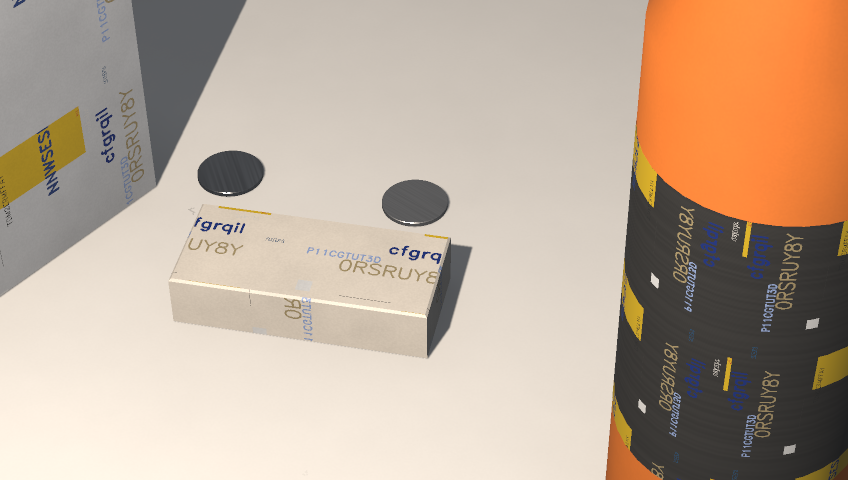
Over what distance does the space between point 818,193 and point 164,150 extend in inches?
13.11

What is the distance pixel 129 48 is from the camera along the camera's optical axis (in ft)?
2.245

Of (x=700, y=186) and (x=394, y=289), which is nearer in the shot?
(x=700, y=186)

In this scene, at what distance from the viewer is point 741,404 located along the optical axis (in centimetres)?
53.7

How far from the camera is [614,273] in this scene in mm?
696

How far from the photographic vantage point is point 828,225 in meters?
0.491

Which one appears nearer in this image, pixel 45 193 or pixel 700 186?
pixel 700 186

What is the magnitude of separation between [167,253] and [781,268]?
277 millimetres

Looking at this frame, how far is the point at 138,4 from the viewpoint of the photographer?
0.820 metres

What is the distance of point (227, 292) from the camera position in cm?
66.3

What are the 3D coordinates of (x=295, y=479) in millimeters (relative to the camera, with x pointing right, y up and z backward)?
(-42, -78, -625)

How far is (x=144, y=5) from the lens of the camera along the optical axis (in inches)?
32.27

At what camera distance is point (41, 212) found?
27.00 inches

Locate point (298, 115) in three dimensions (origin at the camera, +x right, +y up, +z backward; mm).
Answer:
(-50, 49, -764)

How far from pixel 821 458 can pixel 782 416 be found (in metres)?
0.028

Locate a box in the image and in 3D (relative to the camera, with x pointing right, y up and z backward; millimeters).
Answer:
(312,280), at (-38, -14, -664)

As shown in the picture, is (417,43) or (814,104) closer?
(814,104)

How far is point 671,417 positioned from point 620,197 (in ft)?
0.610
